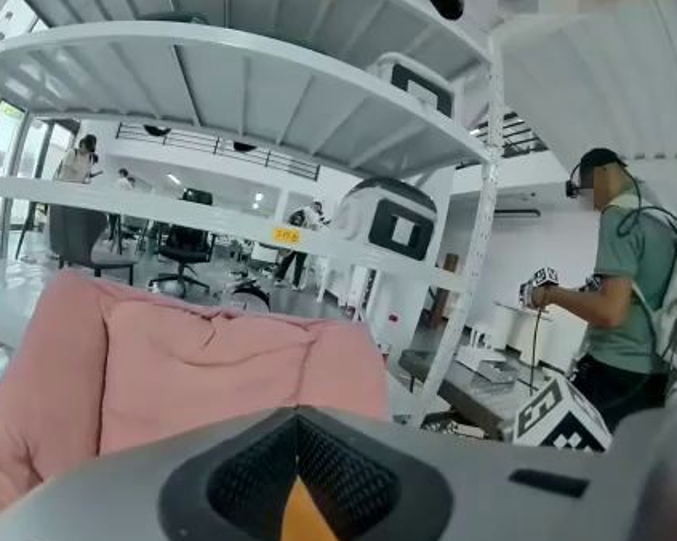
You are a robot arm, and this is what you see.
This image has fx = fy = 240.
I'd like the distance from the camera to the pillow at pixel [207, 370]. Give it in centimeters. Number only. 34.1
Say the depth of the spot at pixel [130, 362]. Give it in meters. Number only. 0.283
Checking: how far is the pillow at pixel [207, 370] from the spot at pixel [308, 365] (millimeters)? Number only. 191
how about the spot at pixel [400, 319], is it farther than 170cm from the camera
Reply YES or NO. NO
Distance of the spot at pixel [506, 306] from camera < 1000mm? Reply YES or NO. NO
